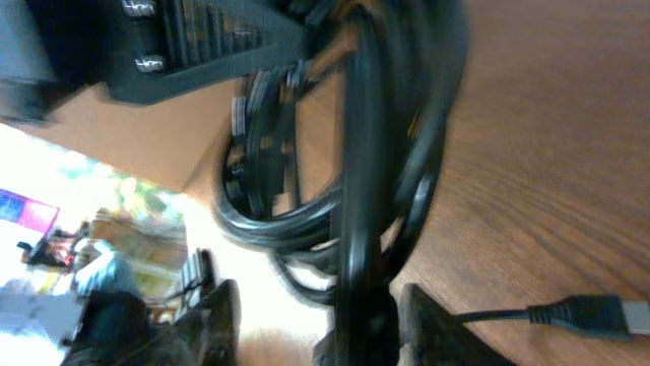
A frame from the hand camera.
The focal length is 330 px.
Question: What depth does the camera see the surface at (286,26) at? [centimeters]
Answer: approximately 12.6 cm

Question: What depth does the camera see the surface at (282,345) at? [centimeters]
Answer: approximately 33.8 cm

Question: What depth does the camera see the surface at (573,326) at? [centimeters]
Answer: approximately 17.4 cm

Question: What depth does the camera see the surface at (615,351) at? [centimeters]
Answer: approximately 16.4 cm

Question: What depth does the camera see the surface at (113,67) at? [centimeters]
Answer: approximately 12.5 cm

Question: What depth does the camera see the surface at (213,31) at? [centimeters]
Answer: approximately 12.5 cm

